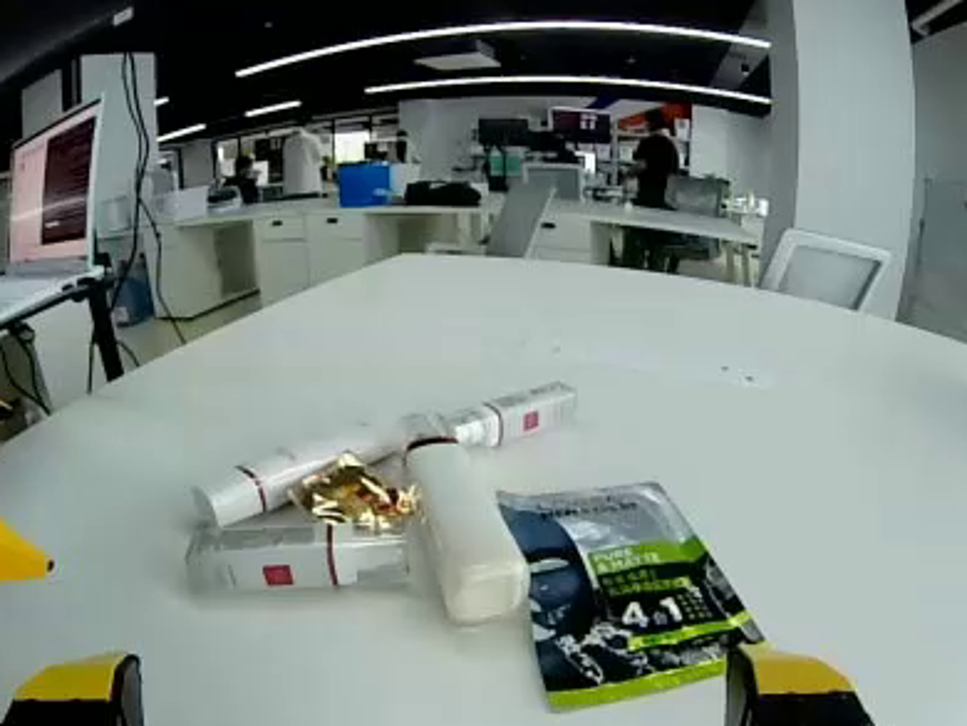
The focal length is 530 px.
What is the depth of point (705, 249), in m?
2.823
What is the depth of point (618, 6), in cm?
334.7
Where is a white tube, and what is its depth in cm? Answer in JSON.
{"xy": [482, 573], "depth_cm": 23.3}
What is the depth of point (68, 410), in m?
0.506
